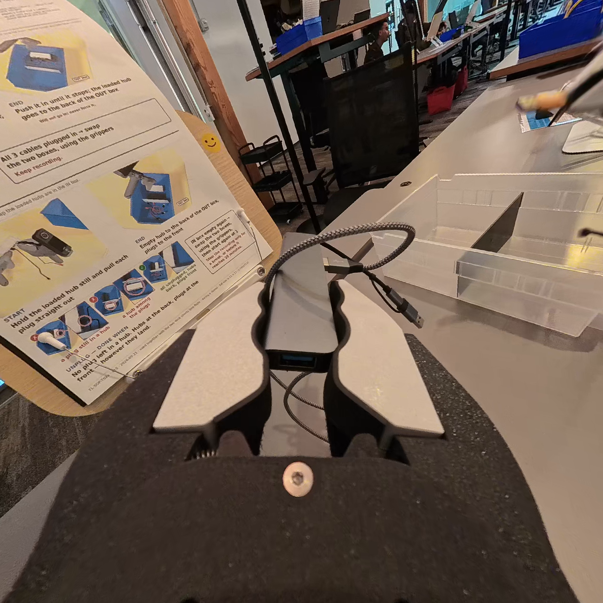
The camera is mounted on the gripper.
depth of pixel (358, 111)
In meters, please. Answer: Approximately 1.367 m.
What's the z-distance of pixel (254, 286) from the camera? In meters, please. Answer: Approximately 0.119 m.
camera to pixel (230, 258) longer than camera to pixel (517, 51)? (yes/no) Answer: No.
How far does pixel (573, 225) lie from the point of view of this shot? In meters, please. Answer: Approximately 0.381 m.
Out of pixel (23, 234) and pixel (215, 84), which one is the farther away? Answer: Pixel (215, 84).
